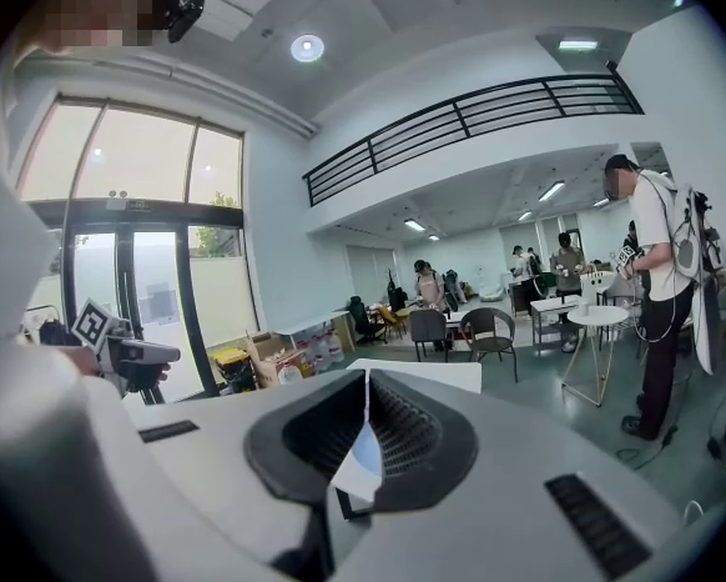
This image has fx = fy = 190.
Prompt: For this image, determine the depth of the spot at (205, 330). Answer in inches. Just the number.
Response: 89

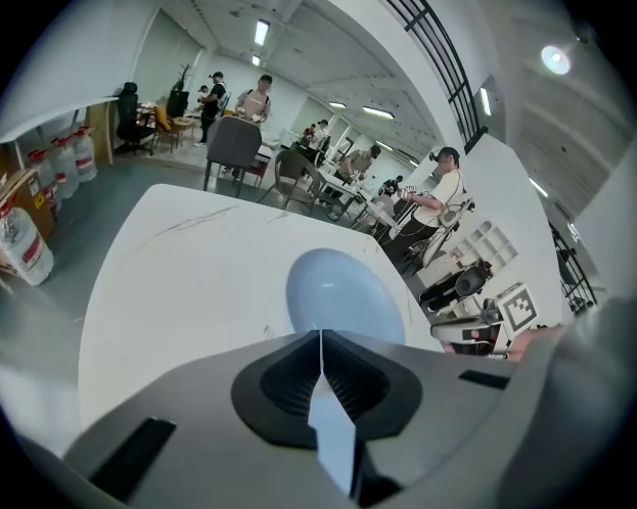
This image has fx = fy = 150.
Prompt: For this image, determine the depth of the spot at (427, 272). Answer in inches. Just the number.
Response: 108

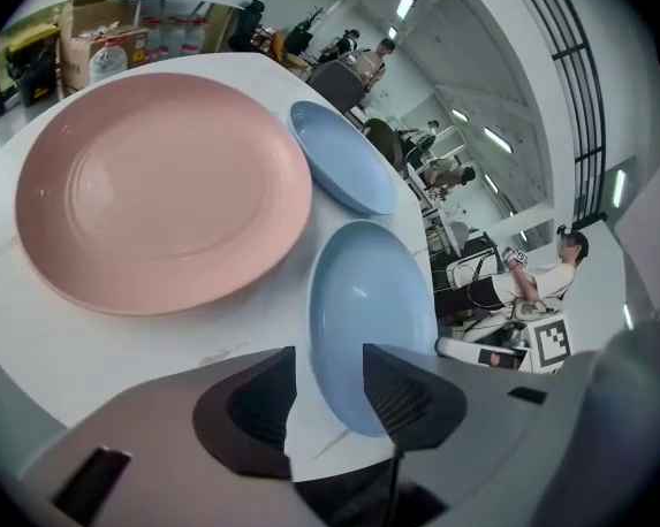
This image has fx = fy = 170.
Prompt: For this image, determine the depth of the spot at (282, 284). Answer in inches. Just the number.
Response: 6

